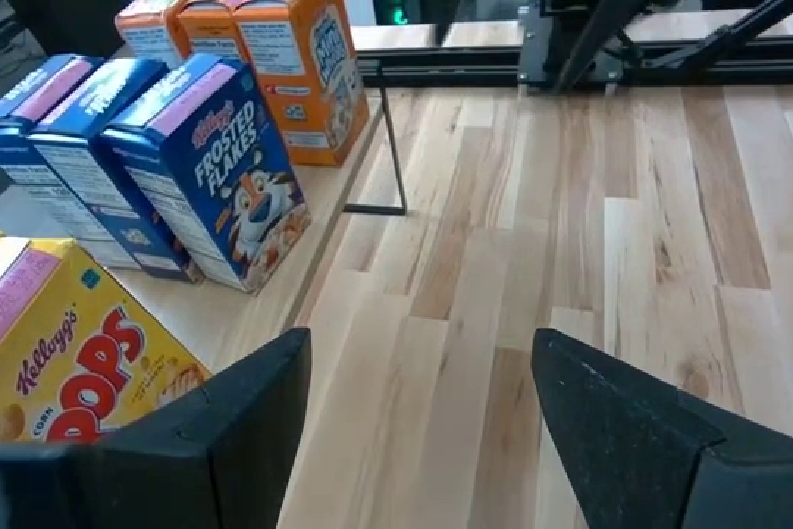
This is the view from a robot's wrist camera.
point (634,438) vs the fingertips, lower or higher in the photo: lower
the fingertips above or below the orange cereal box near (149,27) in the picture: below
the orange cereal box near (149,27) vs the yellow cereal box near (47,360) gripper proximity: the yellow cereal box
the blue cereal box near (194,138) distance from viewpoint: 22.9 cm
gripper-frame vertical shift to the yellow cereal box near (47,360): 3.4 cm down
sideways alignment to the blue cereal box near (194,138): 10.3 cm to the left
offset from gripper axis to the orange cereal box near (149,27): 16.6 cm to the left, 9.9 cm up
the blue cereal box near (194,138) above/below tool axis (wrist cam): 3.6 cm up
